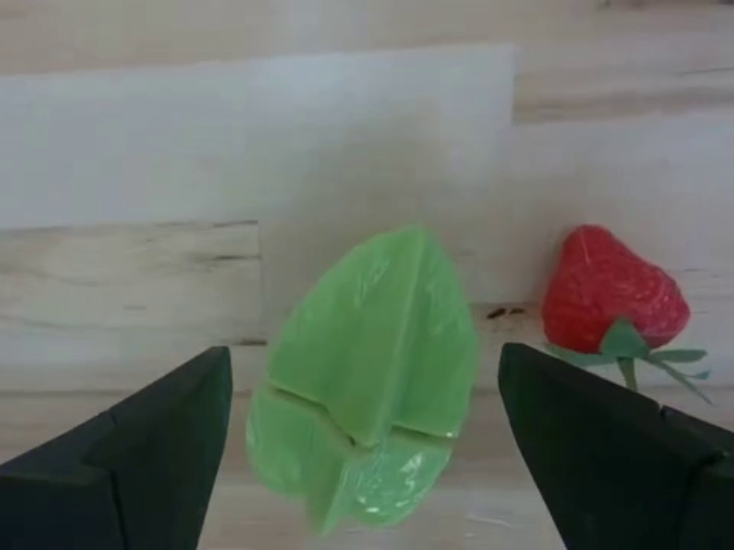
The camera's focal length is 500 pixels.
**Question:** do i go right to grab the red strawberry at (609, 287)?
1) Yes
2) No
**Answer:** 1) Yes

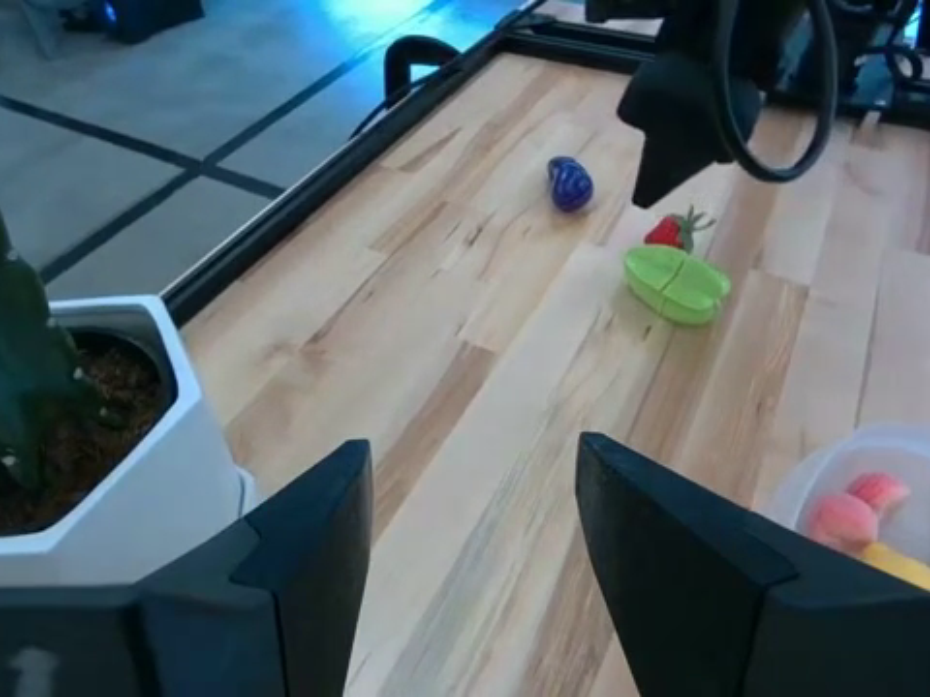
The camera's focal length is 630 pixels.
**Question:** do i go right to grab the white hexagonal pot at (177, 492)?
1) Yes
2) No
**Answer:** 2) No

